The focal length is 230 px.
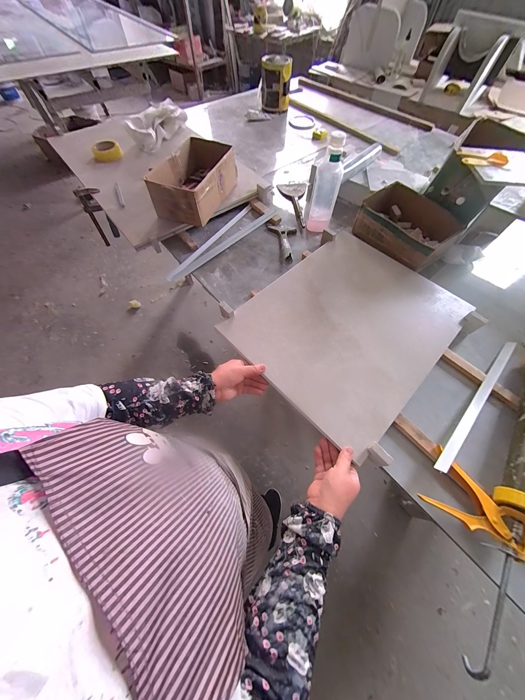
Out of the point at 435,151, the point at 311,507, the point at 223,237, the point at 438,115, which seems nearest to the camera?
the point at 311,507

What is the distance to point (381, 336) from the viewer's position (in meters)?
0.560

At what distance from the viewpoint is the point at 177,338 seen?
1528mm

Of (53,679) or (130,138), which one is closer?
(53,679)

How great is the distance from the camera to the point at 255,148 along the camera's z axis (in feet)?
3.361

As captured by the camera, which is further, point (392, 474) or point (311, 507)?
point (392, 474)

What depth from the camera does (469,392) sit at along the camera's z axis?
1.706 ft

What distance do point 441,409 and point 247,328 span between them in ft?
1.549

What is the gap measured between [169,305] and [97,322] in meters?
0.490

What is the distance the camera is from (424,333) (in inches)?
22.09

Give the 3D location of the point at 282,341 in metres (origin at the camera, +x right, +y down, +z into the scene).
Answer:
(0.047, -0.021, 0.544)

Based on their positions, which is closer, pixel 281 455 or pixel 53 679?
pixel 53 679

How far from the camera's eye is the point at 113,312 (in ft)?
5.246

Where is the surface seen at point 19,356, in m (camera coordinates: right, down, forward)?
(-1.514, 0.039, 1.417)

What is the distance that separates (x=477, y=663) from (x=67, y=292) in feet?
9.211

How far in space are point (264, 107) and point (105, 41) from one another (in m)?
1.410

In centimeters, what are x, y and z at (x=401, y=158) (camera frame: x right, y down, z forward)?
(60.9, -83.8, 99.8)

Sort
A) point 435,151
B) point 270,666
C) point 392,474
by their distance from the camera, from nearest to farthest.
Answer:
point 270,666
point 392,474
point 435,151

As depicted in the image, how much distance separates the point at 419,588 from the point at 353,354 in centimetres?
115.9

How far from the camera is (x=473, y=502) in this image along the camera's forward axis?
401 millimetres

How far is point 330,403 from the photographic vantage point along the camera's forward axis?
47.6 centimetres

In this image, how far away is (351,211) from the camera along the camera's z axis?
0.836 metres

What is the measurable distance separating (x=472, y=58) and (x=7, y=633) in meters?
2.831
